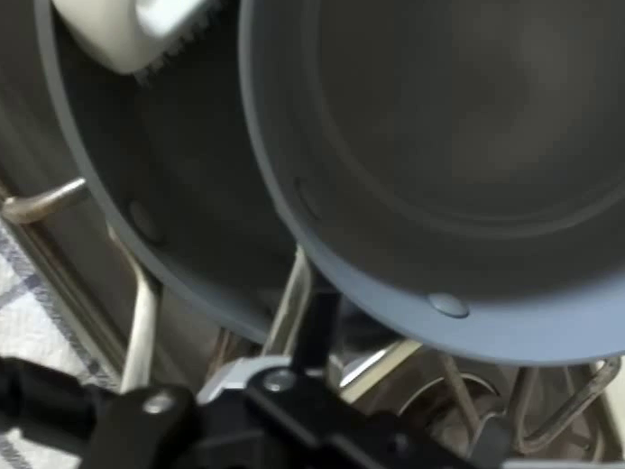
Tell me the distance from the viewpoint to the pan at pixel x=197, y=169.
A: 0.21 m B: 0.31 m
A
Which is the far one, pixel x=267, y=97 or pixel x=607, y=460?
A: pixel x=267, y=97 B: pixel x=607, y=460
B
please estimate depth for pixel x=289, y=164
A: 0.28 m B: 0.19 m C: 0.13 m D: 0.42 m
B
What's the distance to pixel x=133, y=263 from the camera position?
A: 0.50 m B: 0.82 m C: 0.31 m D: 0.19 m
D
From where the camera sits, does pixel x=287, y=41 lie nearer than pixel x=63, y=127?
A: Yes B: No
B
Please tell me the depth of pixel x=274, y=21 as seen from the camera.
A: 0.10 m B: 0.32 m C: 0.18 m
C
